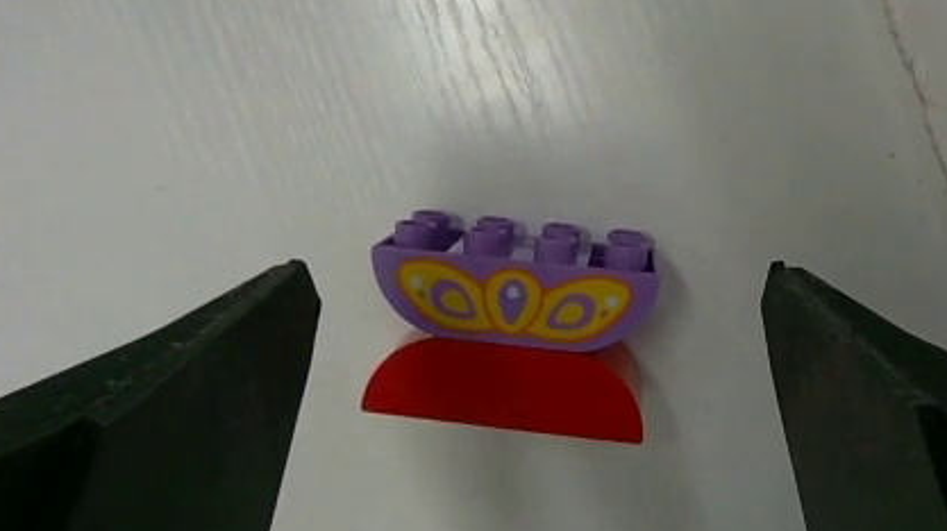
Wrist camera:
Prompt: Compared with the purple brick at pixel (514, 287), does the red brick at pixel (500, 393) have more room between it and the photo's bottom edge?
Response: No

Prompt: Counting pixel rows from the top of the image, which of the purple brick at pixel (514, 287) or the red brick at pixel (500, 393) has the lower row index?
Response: The purple brick

